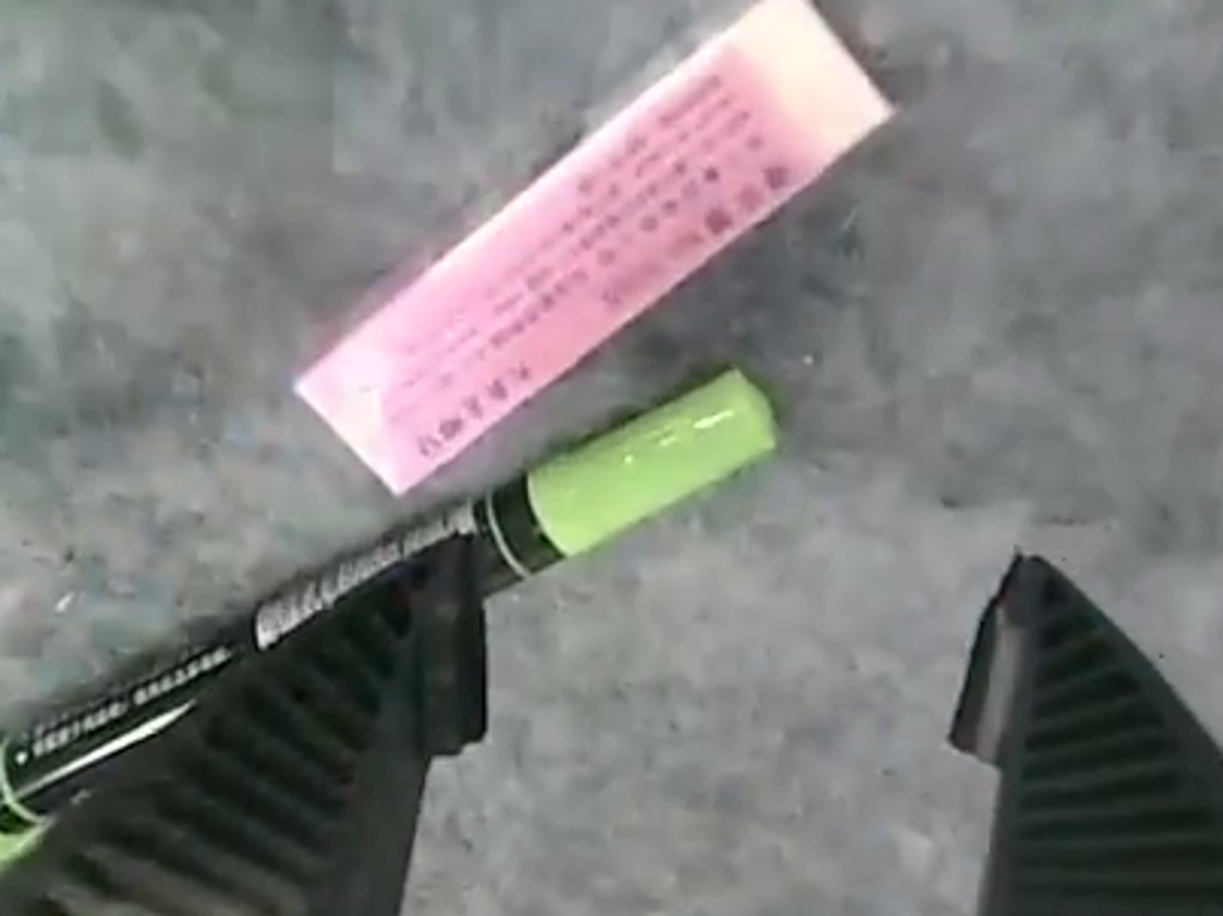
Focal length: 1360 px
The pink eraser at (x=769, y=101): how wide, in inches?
0.6 inches.
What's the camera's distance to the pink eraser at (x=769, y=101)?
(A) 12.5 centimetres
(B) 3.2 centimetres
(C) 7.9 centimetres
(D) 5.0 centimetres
A
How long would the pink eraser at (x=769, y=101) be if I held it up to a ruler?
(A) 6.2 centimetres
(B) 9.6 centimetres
A
